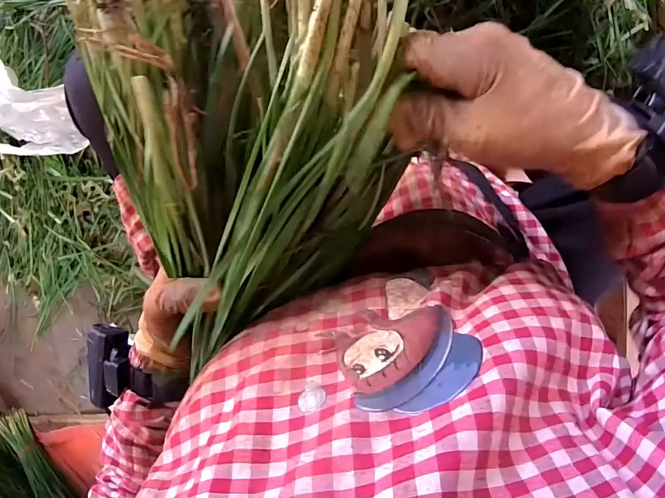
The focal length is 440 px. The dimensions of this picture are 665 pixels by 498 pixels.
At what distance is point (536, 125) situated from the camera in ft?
0.572

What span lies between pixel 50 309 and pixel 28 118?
54.7cm

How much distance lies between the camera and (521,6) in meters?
0.444

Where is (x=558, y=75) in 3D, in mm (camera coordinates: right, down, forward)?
(106, -78, 175)

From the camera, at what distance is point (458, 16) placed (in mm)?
464

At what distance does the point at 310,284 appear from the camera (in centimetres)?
28.2

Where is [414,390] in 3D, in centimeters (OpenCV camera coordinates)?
(3.7, 6.4, 19.1)

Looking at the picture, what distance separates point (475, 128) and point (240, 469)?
188mm

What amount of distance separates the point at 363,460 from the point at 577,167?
160 mm

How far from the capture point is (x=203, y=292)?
0.787ft

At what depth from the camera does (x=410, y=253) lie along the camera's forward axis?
30.9 cm

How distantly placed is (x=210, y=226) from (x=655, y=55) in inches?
10.16

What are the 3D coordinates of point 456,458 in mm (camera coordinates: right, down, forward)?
(45, 77, 144)

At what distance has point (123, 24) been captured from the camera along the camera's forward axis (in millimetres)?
193

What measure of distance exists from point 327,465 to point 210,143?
0.573ft

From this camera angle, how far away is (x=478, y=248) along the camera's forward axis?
314 mm

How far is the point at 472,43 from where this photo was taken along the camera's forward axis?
0.172 m
